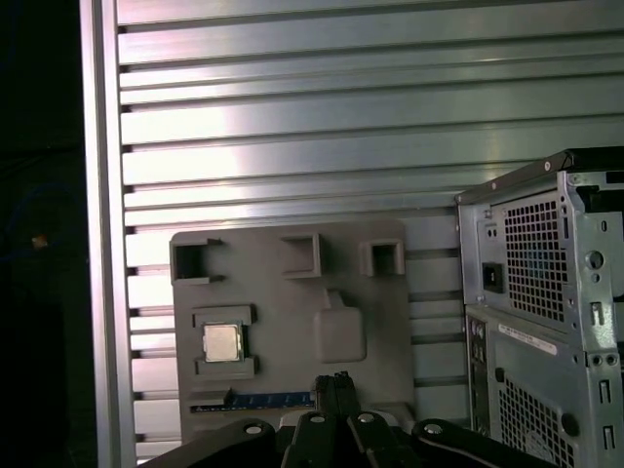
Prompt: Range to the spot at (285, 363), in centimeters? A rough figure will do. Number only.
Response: 36

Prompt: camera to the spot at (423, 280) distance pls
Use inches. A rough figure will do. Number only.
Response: 14

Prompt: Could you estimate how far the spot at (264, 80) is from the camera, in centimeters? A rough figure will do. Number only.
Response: 37

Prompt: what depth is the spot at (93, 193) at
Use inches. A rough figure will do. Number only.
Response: 15

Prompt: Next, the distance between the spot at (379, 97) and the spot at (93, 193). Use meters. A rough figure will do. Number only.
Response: 0.29

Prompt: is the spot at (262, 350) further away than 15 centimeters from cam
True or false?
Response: true

